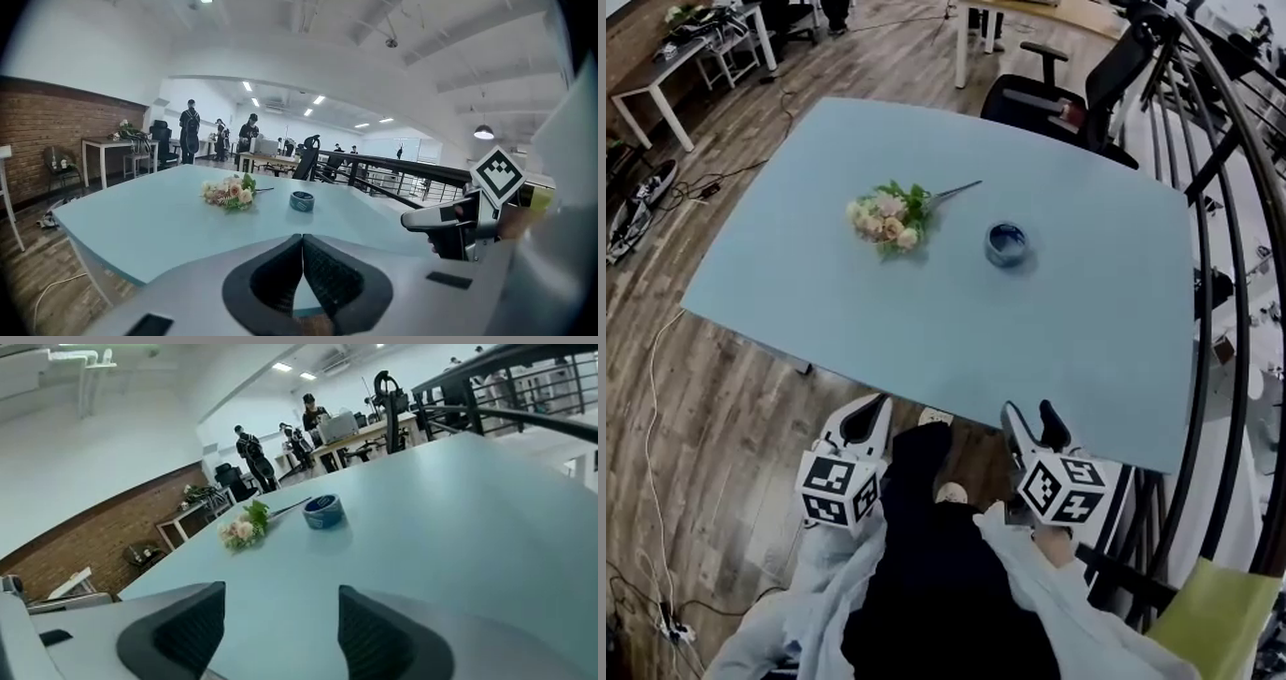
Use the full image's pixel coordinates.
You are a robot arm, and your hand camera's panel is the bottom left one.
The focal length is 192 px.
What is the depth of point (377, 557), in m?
0.254
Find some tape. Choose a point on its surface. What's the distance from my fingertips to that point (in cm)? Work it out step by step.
Where the fingertips would meet: at (266, 585), depth ≈ 10.7 cm
Tape: at (322, 510), depth ≈ 39.4 cm
Forward = object depth − fingertip depth = 39.4 − 10.7 = 28.7 cm
Right of the fingertips ≈ 10.0 cm
Down from the fingertips ≈ -2.0 cm
Total distance = √(forward² + right² + down²) = √(28.7² + 10.0² + (-2.0)²) = 30.5 cm
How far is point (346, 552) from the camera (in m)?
0.300
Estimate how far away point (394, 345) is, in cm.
417.6
